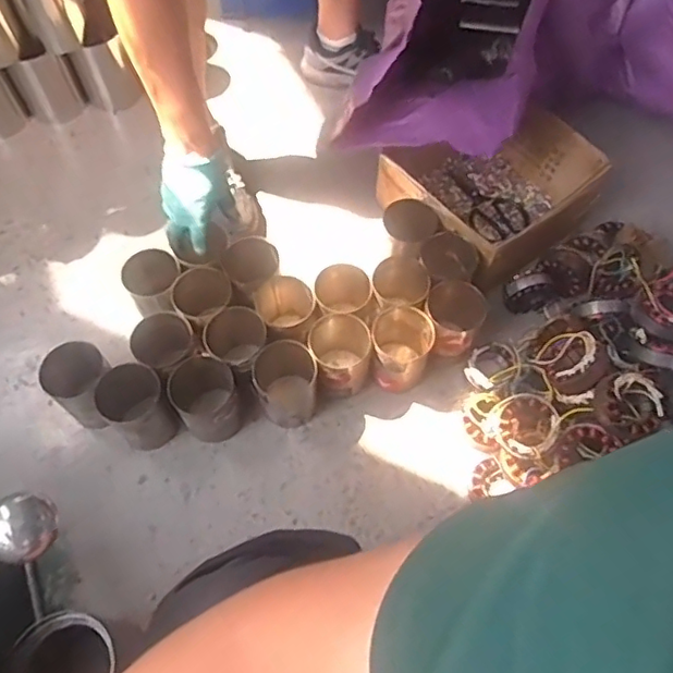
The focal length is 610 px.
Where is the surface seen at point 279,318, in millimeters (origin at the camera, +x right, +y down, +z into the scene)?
(-101, -32, 1088)

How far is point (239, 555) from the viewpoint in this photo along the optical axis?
0.474 m

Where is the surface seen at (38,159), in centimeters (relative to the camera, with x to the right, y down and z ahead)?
(-64.7, -38.5, 132.6)

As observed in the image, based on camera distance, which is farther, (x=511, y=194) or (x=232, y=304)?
(x=511, y=194)

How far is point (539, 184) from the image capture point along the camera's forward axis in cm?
118.6

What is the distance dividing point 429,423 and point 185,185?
1.675ft

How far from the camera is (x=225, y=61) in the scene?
1.390m

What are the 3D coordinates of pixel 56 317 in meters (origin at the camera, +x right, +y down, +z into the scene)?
(-0.487, -0.033, 1.068)

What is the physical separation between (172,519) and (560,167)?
909 mm

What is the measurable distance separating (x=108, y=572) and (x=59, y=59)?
95.2cm

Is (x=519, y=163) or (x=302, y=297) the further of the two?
(x=519, y=163)

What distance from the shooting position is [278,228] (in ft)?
3.872

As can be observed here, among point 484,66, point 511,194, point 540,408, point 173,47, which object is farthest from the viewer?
point 484,66

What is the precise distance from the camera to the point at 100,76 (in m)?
1.251

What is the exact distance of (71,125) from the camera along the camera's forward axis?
130.6cm

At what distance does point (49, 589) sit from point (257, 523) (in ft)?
0.970

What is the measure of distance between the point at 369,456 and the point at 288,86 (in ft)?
2.851

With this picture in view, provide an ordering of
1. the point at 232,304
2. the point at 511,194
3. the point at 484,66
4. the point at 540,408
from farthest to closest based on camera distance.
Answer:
the point at 484,66 → the point at 511,194 → the point at 232,304 → the point at 540,408

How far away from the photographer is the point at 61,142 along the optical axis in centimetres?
132.1

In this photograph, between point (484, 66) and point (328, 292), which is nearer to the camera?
point (328, 292)

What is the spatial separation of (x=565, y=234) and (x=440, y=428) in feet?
1.367

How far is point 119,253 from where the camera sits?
1110mm

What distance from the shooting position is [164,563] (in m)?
0.900
